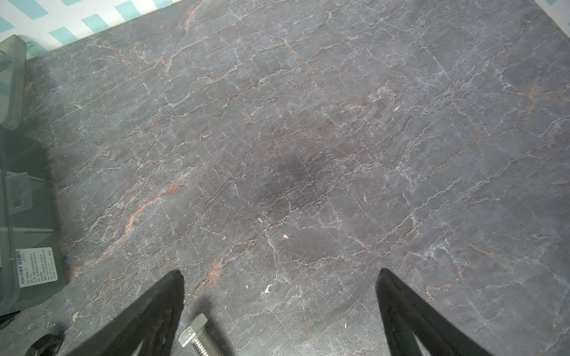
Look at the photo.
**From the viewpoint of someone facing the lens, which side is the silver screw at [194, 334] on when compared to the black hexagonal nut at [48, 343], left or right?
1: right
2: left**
2

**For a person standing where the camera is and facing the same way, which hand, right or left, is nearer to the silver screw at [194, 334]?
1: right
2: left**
2

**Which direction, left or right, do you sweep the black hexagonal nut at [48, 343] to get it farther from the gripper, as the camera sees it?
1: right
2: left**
2

